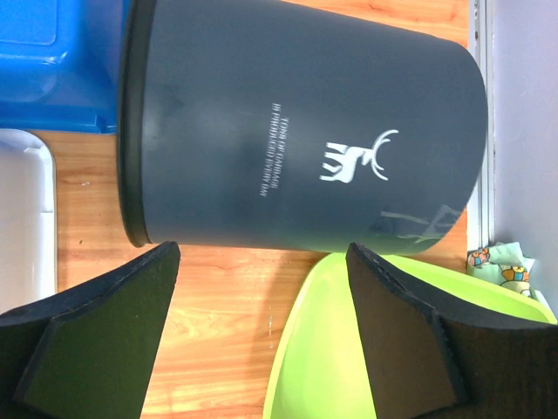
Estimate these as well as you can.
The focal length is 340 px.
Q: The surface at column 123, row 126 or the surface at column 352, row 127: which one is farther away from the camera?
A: the surface at column 352, row 127
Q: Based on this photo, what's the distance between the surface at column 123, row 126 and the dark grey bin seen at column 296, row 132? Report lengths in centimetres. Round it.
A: 11 cm
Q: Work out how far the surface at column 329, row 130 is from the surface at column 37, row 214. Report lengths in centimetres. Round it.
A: 34 cm
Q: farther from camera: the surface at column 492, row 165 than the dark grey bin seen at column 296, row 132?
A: yes
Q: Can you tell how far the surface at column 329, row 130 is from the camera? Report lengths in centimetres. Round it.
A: 23 cm
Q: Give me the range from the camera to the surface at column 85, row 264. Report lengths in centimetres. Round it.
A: 41 cm
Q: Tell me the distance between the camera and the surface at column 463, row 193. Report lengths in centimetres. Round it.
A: 26 cm
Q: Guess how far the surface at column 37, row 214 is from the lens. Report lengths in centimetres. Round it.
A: 38 cm
